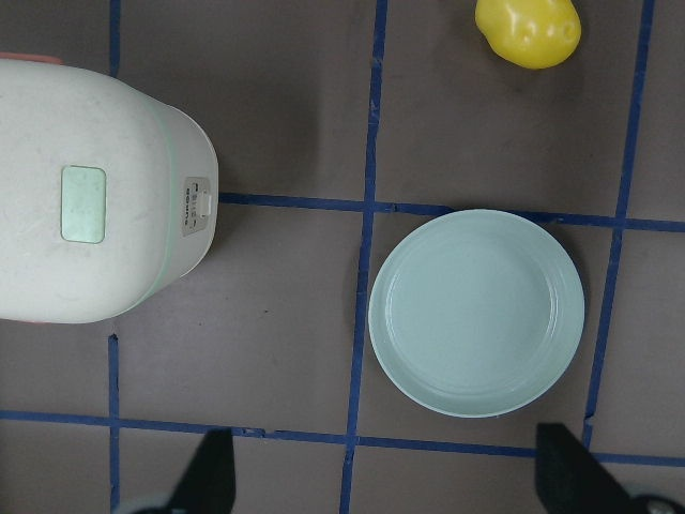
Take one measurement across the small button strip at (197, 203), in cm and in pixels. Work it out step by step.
Real size ≈ 4.2 cm
Edges: (196, 231), (199, 177)
Apparent size = √((199 - 196)² + (231 - 177)²) = 54 px
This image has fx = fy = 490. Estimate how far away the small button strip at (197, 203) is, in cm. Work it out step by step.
Depth = focal length × real size / apparent size = 490 × 4.2 / 54 = 38.1 cm
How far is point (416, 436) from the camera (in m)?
0.51
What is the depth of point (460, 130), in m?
0.47
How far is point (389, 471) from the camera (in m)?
0.52
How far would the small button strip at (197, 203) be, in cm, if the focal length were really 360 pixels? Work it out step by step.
Depth = focal length × real size / apparent size = 360 × 4.2 / 54 = 28.0 cm
